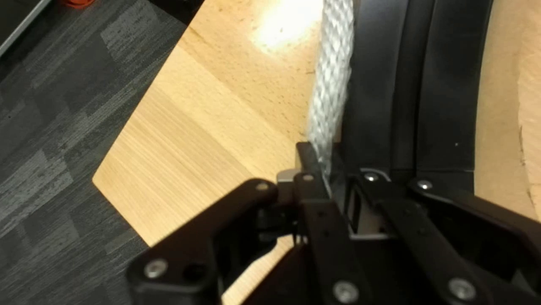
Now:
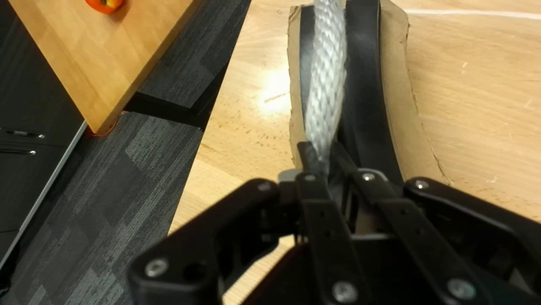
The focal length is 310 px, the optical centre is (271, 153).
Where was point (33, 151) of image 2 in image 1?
out of view
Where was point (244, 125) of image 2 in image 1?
[252, 16]
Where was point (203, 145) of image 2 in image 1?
[191, 30]
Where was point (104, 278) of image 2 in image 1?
[54, 164]
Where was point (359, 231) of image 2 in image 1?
on the gripper
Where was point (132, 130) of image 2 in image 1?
[113, 13]
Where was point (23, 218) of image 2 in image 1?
out of view
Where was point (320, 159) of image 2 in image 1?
moved
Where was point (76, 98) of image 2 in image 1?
out of view
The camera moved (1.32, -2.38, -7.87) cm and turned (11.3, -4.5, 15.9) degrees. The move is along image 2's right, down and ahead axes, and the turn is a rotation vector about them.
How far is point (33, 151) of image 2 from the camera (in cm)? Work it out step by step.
Same point in image 1: out of view, so can't triangulate
Estimated depth ≈ 160.4 cm
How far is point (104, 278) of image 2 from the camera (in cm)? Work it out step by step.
Same point in image 1: (54, 164)
Lens distortion: small
Corrected for the turn = (54, 164) rotated by (-11.3, 4.5, -15.9) degrees = (99, 280)
Shift in x = 99 - 104 = -5 px, too small to triangulate
Estimated depth ≈ 177.3 cm
